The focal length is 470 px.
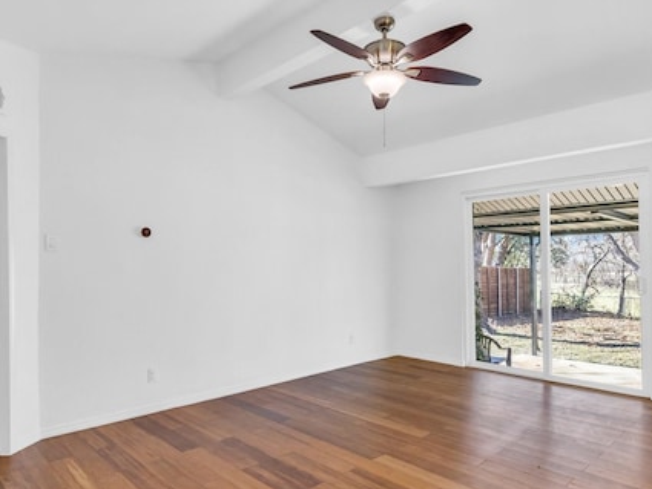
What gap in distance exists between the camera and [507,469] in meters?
2.92

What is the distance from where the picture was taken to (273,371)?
16.8ft

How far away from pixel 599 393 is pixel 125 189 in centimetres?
479

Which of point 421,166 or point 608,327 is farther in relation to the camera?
point 421,166

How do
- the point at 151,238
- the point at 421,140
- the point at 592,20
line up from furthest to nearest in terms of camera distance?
1. the point at 421,140
2. the point at 151,238
3. the point at 592,20

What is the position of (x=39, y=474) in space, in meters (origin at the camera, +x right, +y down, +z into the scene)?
(-1.79, 1.44, 2.94)

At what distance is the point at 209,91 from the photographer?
4596mm

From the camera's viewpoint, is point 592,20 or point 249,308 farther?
point 249,308

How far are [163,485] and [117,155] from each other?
260 cm

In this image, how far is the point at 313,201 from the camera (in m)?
5.64

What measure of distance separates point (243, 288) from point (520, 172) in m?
3.31

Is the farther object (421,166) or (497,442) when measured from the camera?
(421,166)

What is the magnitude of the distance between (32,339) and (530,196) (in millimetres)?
5022

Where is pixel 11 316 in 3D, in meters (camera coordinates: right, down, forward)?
(-2.18, 0.50, 3.31)

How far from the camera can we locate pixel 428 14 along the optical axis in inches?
137

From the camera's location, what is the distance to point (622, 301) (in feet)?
15.3

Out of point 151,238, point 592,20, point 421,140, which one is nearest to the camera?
point 592,20

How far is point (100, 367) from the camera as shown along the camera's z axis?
12.6ft

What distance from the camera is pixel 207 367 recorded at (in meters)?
4.54

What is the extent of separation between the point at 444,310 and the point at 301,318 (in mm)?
1884

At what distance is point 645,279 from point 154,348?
4.56 metres

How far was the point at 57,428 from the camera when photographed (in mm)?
3605

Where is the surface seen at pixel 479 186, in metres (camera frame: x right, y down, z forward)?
(1.84, -0.70, 5.70)
